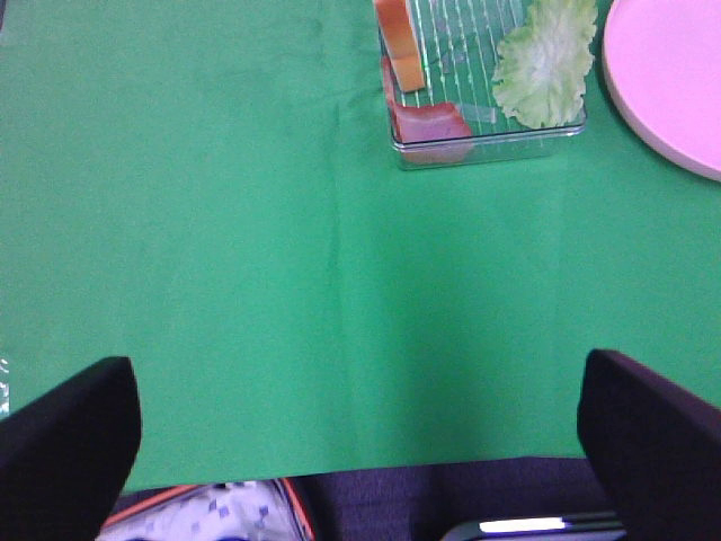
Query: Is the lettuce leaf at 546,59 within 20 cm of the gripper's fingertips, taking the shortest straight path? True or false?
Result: false
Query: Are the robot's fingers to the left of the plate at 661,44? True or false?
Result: true
